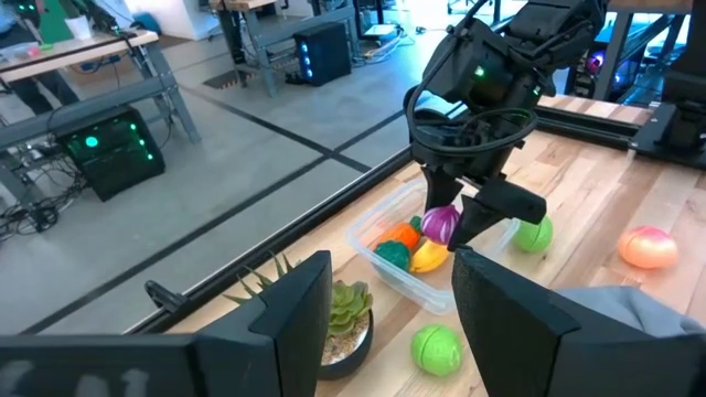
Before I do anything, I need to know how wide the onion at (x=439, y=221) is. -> roughly 1.5 inches
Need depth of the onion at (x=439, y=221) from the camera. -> roughly 16.4 inches
